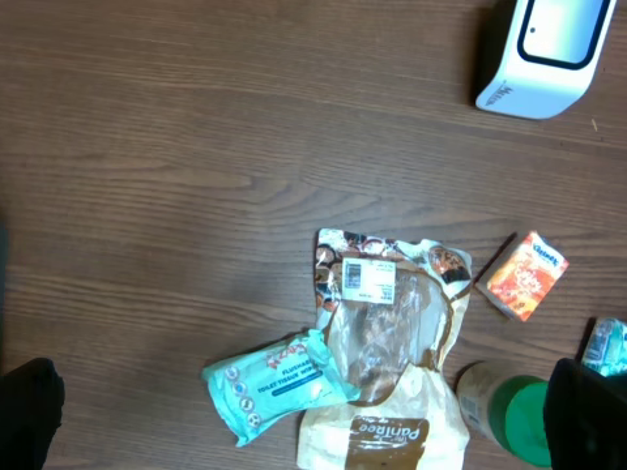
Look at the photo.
After a quarter turn clockwise of the image, which of the teal packet at pixel <272, 383> or the white boxy barcode scanner lies closer to the left edge?
the teal packet
To tow the white boxy barcode scanner closer to the centre of the photo, which side of it should the rope be tied to, right or left?
left
In photo terms, if a rope tied to the green-lidded jar is pulled rightwards, does the green-lidded jar move toward the centre or away from the centre?
away from the centre
Should the operator aim the camera further right or left to push the small orange box at pixel <516, 282> out of the frame sooner?
left
Which side of the teal packet at pixel <272, 383>, right or left from the camera's view, is farther from the white boxy barcode scanner for a hand to reach in?
left
After turning the image a quarter turn clockwise, would the green-lidded jar sit above or below the teal packet at pixel <272, 383>?
below
